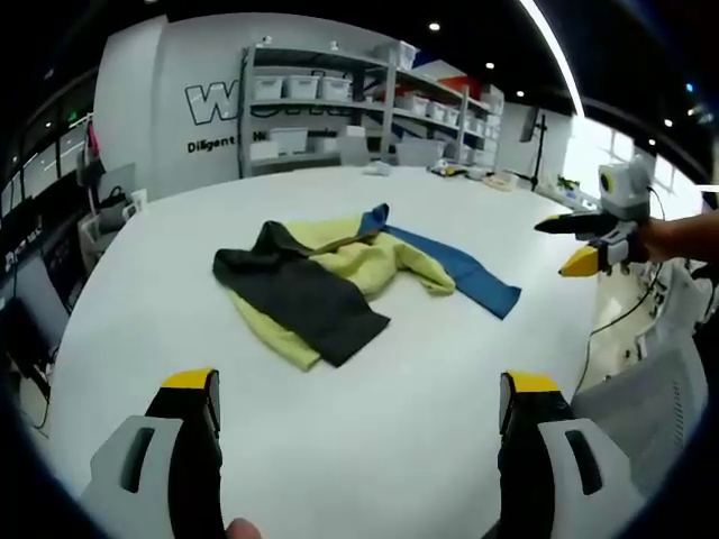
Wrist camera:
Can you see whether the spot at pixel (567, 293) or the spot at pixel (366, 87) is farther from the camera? the spot at pixel (366, 87)
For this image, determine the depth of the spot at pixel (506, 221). 650 millimetres
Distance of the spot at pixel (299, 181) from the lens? 851 millimetres
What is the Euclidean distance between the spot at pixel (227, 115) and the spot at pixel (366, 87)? 1827 millimetres
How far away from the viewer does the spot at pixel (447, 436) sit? 154 millimetres
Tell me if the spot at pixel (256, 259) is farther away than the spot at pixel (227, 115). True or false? false
